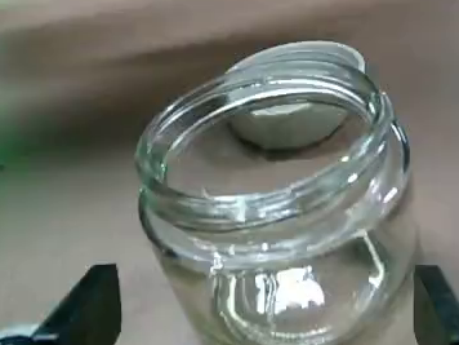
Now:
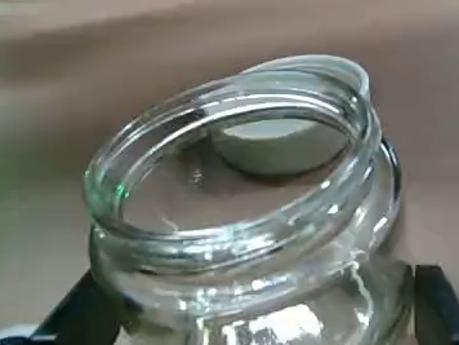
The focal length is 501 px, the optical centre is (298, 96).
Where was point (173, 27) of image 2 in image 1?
[179, 15]
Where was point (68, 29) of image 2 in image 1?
[77, 18]
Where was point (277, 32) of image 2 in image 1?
[280, 19]
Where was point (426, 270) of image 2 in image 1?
on the gripper
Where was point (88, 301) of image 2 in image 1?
on the gripper
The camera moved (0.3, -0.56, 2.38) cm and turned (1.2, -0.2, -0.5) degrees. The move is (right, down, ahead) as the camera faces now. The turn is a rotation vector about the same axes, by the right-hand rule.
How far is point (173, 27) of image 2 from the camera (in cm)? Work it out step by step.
In image 1: (179, 15)
Lens distortion: small
Corrected for the turn = (179, 15) rotated by (-1.2, 0.2, 0.5) degrees = (182, 25)
Parallax in x = 182 - 173 = 9 px, too small to triangulate
Depth by eye ≈ 46.2 cm
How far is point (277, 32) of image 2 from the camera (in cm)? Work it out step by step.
In image 1: (280, 19)
Lens distortion: small
Corrected for the turn = (280, 19) rotated by (-1.2, 0.2, 0.5) degrees = (282, 30)
Parallax in x = 282 - 277 = 5 px, too small to triangulate
Depth by eye ≈ 39.1 cm
